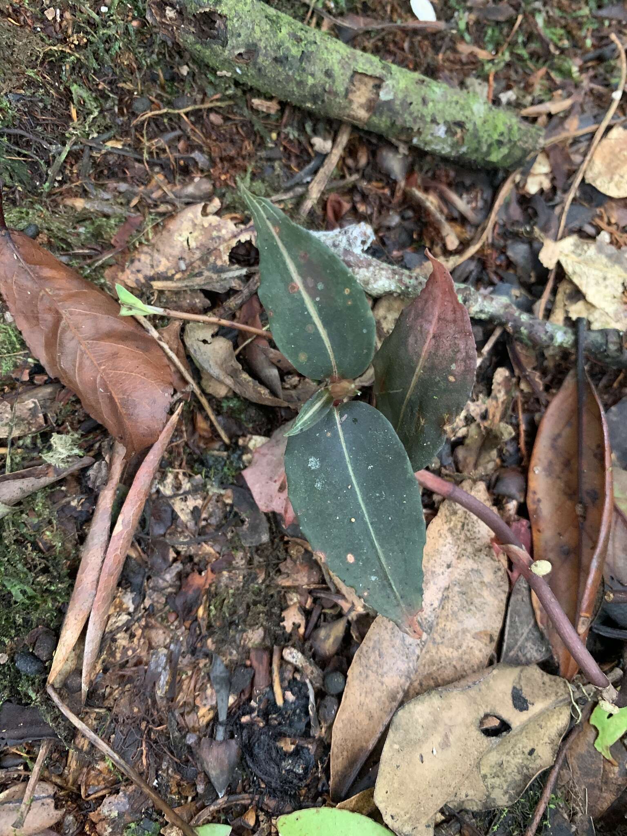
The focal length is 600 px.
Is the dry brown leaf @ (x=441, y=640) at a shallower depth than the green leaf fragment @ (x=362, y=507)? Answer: no
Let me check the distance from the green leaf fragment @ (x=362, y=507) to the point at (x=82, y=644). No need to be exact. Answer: Looks like 8 cm.
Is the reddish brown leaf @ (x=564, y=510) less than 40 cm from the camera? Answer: yes
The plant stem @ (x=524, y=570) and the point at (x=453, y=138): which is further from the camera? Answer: The point at (x=453, y=138) is further.
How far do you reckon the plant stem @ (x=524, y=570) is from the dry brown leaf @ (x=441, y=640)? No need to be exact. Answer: The distance is about 3 cm.
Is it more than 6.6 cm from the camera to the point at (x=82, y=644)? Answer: yes
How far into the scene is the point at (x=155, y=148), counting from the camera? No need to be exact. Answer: It's roughly 17 cm from the lens.
